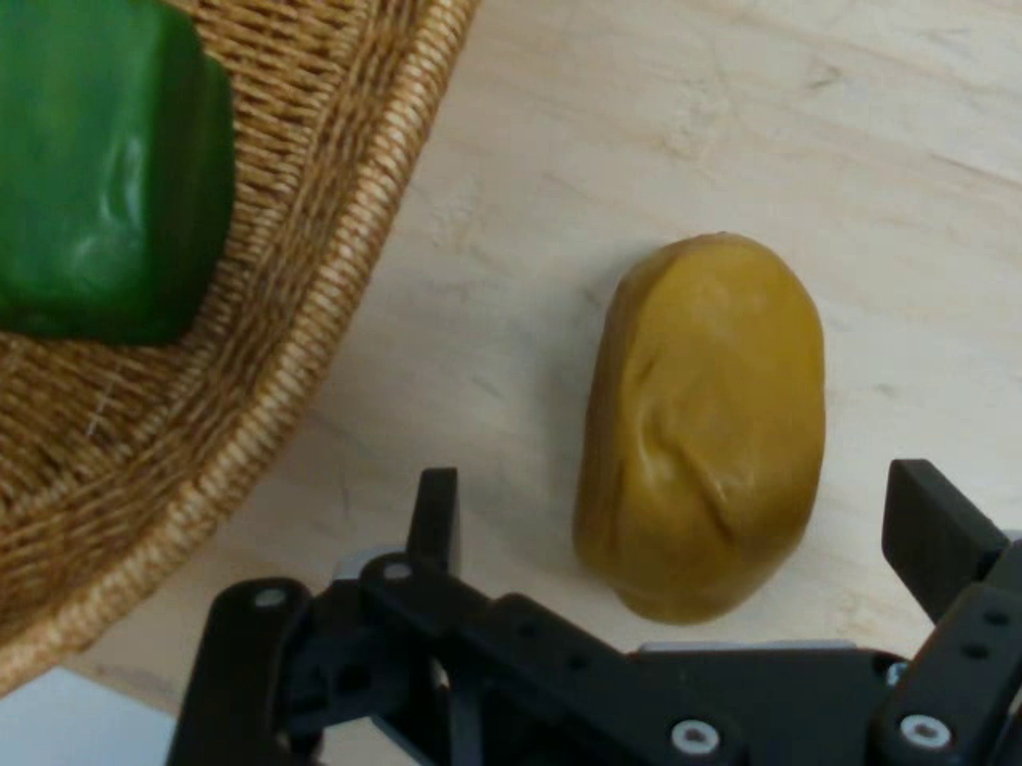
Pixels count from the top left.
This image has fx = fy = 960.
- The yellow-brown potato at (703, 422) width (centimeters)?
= 5.8
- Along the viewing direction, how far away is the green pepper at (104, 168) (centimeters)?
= 21.4
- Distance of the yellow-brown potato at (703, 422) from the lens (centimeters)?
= 22.1
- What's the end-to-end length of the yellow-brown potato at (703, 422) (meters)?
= 0.098
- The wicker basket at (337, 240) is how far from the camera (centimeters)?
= 20.3
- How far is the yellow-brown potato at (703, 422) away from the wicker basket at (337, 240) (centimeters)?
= 9.1
